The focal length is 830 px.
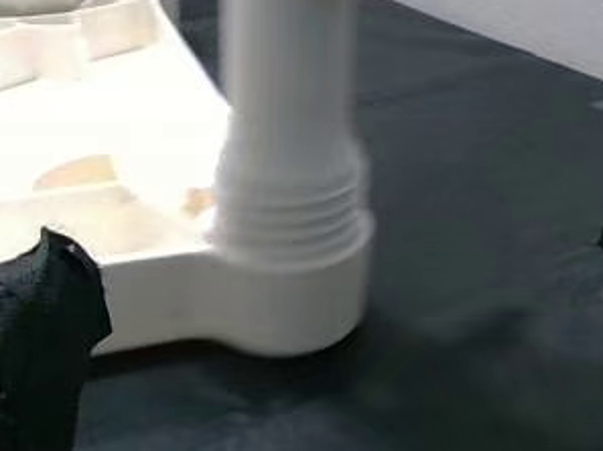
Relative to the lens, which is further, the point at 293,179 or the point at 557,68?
the point at 557,68

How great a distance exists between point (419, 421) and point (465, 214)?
0.132 metres

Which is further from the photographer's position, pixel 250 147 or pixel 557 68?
pixel 557 68

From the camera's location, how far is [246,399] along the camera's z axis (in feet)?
0.796

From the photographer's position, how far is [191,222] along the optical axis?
259mm

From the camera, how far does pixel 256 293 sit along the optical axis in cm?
24.7

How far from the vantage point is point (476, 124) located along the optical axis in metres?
0.435

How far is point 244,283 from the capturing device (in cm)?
24.7

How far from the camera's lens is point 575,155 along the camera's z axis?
404mm

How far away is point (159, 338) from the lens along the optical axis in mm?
260

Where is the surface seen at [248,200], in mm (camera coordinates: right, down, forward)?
(-15, -7, 236)

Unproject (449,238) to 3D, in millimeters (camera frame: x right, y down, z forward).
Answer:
(59, 5, 325)

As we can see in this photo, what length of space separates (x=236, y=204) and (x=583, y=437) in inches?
4.56

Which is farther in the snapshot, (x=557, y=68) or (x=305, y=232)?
(x=557, y=68)

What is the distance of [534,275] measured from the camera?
30.3cm

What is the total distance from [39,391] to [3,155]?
306 mm

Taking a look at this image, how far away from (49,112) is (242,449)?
0.246 meters

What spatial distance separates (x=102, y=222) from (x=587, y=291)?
0.169 meters

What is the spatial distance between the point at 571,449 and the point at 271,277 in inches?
3.74

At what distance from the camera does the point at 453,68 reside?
1.708 ft

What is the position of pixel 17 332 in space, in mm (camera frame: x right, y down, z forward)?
(-27, 10, 80)
